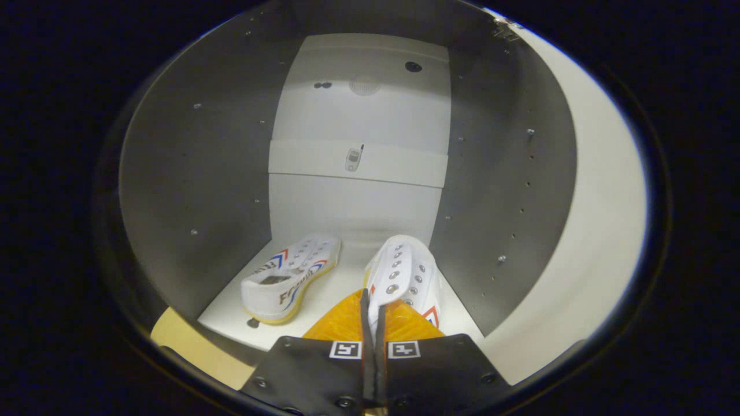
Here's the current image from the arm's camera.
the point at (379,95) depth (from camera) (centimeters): 29.4
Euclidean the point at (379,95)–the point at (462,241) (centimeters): 33.6
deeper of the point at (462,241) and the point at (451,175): point at (451,175)
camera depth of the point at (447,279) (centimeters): 29.3
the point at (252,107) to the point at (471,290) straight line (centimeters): 44.7
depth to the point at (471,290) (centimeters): 21.6
